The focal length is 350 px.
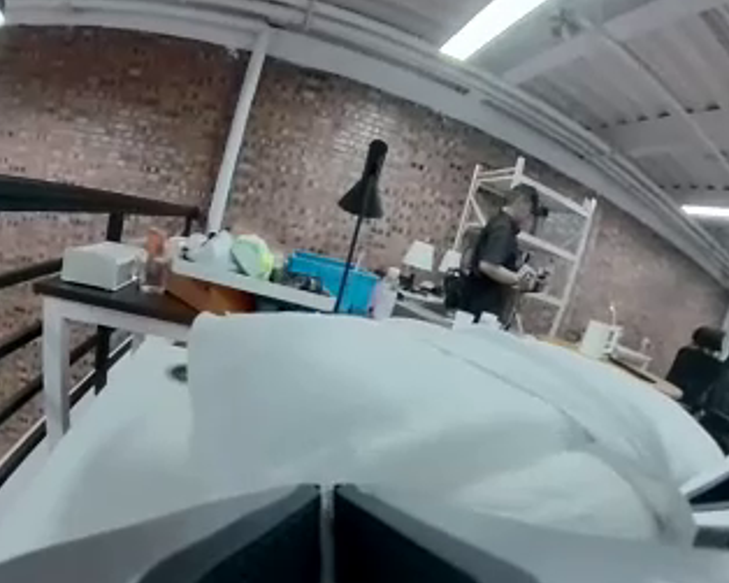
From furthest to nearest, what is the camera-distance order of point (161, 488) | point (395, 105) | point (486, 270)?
point (395, 105) → point (486, 270) → point (161, 488)

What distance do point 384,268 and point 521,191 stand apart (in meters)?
1.357

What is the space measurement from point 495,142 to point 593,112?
1.150 metres

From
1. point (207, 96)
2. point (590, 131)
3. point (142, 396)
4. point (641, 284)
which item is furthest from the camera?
point (641, 284)

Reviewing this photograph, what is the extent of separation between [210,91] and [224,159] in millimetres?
627

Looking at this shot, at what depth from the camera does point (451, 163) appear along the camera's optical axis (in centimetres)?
321.7

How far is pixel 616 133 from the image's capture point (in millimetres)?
3247

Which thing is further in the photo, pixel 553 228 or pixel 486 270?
pixel 553 228

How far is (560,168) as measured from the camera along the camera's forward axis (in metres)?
3.522

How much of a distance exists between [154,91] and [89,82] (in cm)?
59.5

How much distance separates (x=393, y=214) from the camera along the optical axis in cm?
314.2

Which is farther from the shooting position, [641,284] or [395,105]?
[641,284]

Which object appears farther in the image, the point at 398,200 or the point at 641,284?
the point at 641,284

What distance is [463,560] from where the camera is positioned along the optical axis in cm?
6.3

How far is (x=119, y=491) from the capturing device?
8.39 inches

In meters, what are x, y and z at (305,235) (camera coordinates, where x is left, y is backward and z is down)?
(0.495, -2.945, -0.479)

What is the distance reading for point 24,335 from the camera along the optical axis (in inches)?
26.08

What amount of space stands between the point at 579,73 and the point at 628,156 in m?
1.334

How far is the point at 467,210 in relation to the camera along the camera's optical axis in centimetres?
325.0

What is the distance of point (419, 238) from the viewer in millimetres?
3250

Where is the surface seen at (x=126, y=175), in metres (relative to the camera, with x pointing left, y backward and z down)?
(1.911, -2.432, -0.993)

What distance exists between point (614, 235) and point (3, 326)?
662.5 cm

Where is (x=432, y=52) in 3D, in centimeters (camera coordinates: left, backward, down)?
(-55.9, -245.1, -182.7)
